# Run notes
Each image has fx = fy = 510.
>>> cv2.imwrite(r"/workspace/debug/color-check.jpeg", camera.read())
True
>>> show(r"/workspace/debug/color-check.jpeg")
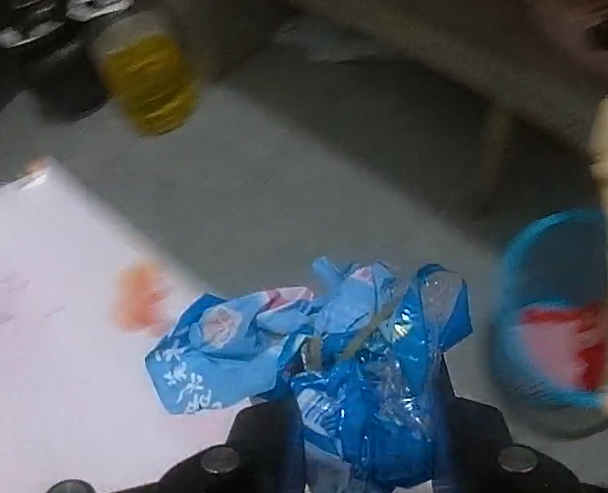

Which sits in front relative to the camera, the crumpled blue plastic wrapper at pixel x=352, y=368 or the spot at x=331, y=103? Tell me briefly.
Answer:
The closer one is the crumpled blue plastic wrapper at pixel x=352, y=368.
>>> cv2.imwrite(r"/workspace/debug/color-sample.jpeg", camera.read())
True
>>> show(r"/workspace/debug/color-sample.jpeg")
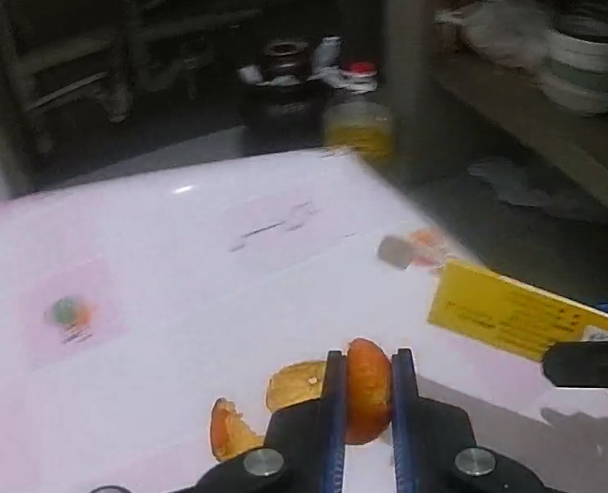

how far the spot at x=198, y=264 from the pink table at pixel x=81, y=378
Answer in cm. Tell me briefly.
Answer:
Roughly 13.8 centimetres.
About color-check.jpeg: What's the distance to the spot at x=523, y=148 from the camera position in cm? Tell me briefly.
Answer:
Somewhere near 87.6 centimetres.
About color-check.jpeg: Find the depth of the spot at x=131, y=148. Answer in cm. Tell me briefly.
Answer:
103.0 centimetres from the camera.
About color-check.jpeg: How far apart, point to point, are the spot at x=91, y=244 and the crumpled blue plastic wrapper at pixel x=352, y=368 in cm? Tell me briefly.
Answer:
My estimate is 28.5 centimetres.
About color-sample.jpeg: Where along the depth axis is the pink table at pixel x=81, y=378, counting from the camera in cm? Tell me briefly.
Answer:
It's about 34.0 centimetres away.
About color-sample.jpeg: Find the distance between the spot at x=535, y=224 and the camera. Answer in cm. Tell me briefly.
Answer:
It's 112.4 centimetres away.
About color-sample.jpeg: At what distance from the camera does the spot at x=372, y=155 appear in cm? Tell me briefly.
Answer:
116.7 centimetres.
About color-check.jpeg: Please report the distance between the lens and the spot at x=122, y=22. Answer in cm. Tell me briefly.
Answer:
Approximately 85.4 centimetres.
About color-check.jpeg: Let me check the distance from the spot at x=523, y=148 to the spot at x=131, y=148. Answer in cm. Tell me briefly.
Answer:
My estimate is 79.7 centimetres.
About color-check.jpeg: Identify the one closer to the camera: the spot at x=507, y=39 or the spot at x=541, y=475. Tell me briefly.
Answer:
The spot at x=541, y=475 is in front.
